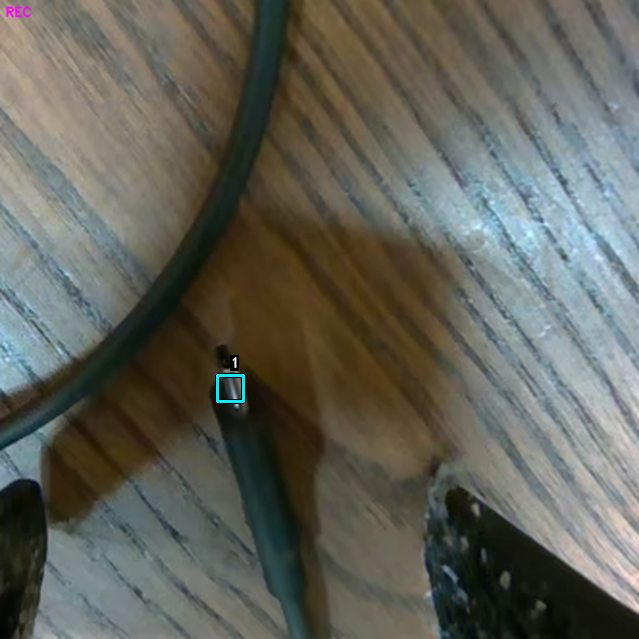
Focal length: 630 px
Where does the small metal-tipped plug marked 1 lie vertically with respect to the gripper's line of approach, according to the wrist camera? 21 millimeters up
